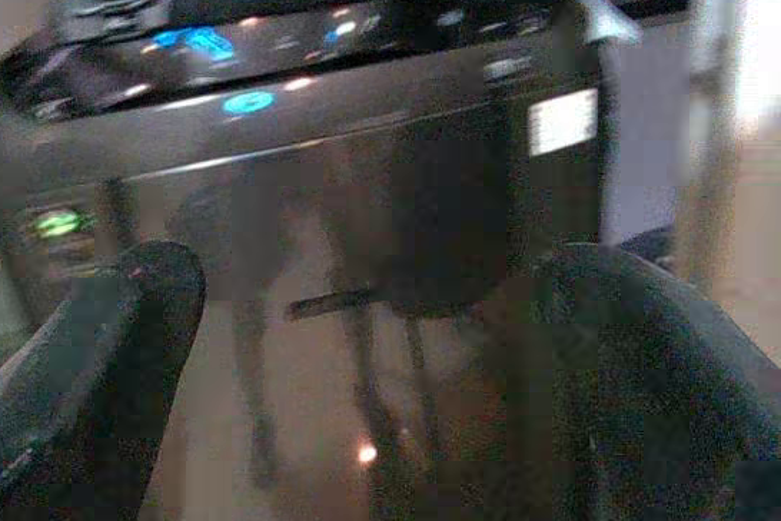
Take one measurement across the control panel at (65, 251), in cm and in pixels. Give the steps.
True size ≈ 8.9 cm
Edge pixels: (12, 264), (118, 240)
Apparent size = √((118 - 12)² + (264 - 240)²) = 109 px
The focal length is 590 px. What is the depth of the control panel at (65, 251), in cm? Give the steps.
Distance from the camera = focal length × true size / apparent size = 590 × 8.9 / 109 = 48.2 cm
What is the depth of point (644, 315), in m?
0.074
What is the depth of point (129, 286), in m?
0.077
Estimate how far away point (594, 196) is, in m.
0.622
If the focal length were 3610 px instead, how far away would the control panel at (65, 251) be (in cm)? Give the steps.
Distance from the camera = focal length × true size / apparent size = 3610 × 8.9 / 109 = 294.8 cm
